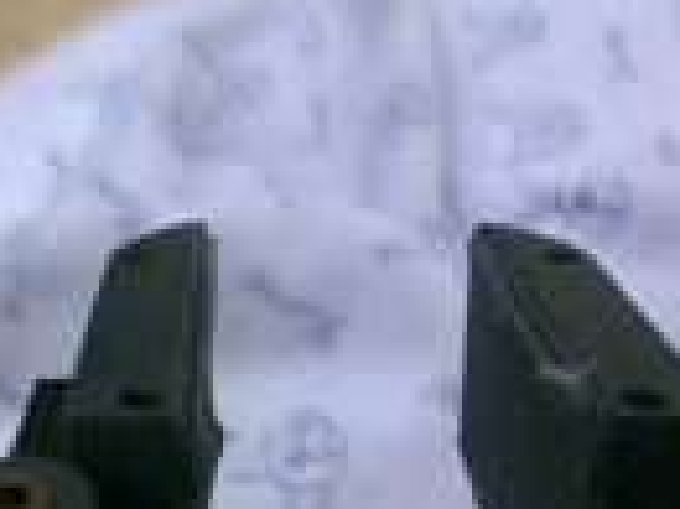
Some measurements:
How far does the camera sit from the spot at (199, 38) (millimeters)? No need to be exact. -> roughly 398 mm
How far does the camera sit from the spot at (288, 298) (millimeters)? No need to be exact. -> roughly 307 mm
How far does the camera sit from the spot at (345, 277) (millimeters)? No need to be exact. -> roughly 307 mm
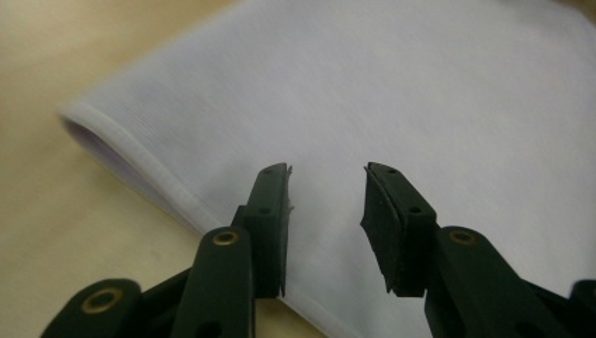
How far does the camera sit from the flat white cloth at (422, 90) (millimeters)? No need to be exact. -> roughly 204 mm
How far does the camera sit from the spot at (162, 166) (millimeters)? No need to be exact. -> roughly 111 mm
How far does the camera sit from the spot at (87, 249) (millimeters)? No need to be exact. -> roughly 113 mm
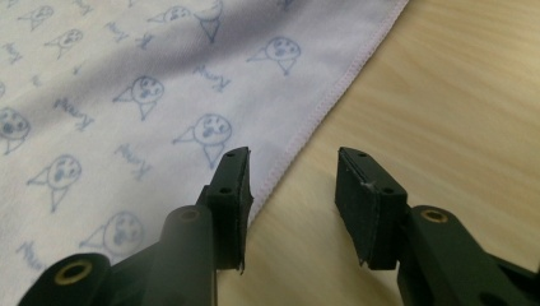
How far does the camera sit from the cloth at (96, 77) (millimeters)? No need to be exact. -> roughly 174 mm
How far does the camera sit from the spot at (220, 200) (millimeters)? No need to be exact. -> roughly 73 mm
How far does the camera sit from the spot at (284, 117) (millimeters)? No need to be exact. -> roughly 141 mm
